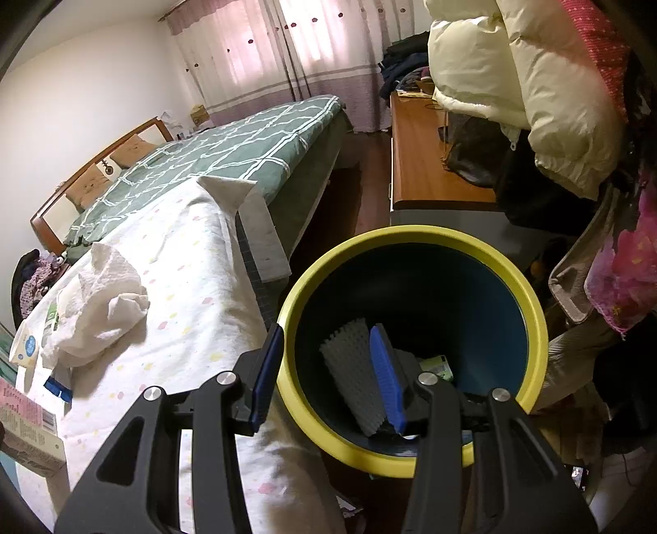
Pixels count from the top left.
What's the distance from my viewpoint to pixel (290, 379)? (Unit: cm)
It's roughly 17.5 cm from the lens.
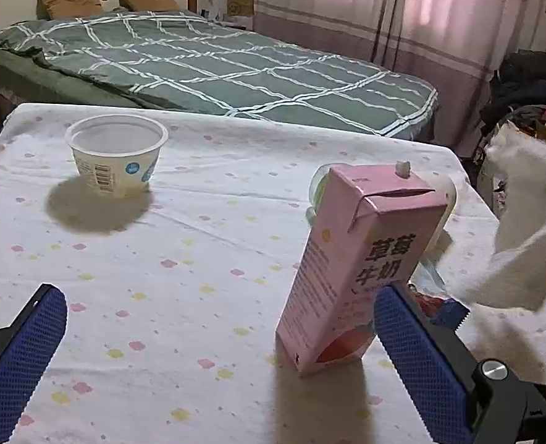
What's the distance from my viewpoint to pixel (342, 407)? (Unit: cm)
It's roughly 20.5 cm from the lens.
